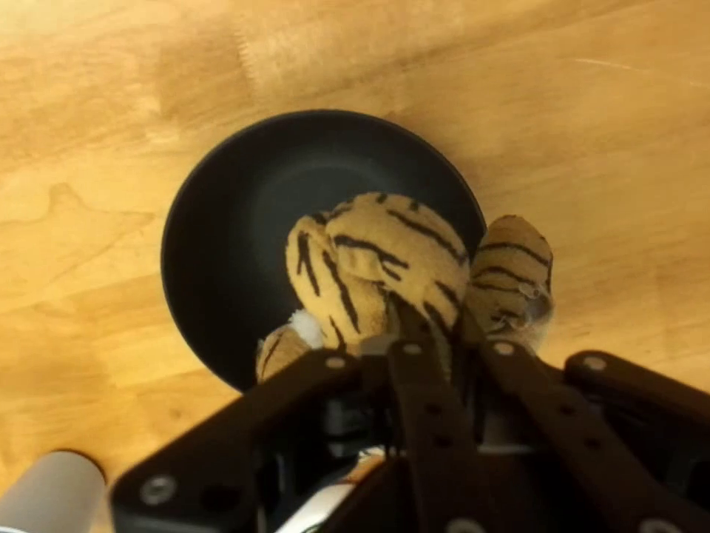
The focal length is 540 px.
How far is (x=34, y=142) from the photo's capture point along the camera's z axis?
12.45 inches

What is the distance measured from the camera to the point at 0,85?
0.304 meters

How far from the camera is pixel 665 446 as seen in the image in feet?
0.357

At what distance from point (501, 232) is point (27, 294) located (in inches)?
12.35

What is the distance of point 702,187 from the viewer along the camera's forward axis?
332 millimetres

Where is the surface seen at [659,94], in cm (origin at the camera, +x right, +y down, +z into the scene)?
(16.8, -9.5, 31.1)

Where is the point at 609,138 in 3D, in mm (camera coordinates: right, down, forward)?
(145, -73, 320)

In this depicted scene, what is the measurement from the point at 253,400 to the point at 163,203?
25.5 centimetres

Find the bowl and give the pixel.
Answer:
(235,237)

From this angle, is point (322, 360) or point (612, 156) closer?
point (322, 360)

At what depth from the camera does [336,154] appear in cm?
31.5

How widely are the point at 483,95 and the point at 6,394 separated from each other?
15.18 inches

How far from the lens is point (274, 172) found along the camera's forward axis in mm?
321

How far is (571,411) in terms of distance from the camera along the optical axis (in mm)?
100

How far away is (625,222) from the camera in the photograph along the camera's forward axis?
340 millimetres

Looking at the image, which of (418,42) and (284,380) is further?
(418,42)

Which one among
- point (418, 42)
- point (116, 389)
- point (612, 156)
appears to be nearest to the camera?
point (418, 42)

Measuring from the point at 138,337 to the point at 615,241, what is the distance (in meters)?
0.317
